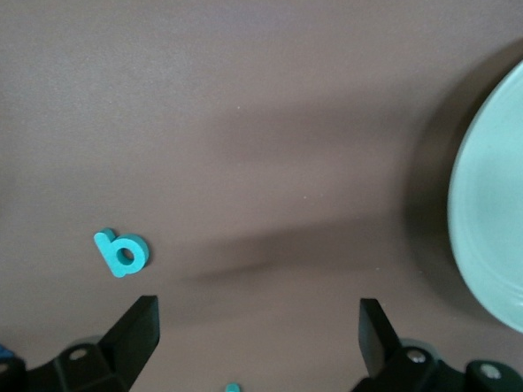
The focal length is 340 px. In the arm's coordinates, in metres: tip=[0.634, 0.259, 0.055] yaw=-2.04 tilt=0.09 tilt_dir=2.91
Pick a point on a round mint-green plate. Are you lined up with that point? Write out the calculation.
Round mint-green plate: at (507, 186)
Spot straight below the gripper: (264, 255)
Gap right in the image ≈ 0.150 m
Gap up in the image ≈ 0.046 m
Image right, in the arm's axes = (cos(yaw), sin(yaw)) = (cos(-2.04), sin(-2.04)) = (-0.452, -0.892)
Image up, in the arm's axes = (-sin(yaw), cos(yaw)) = (0.892, -0.452)
Move = gap right × image right + gap up × image up = 0.150 × (-0.452, -0.892) + 0.046 × (0.892, -0.452) = (-0.027, -0.155) m
New position = tip + move = (0.634, 0.259) + (-0.027, -0.155) = (0.607, 0.104) m
Distance to move = √((-0.027)² + (-0.155)²) = 0.157 m
Lined up (within 0.02 m)? 0.157 ≥ 0.02, so no
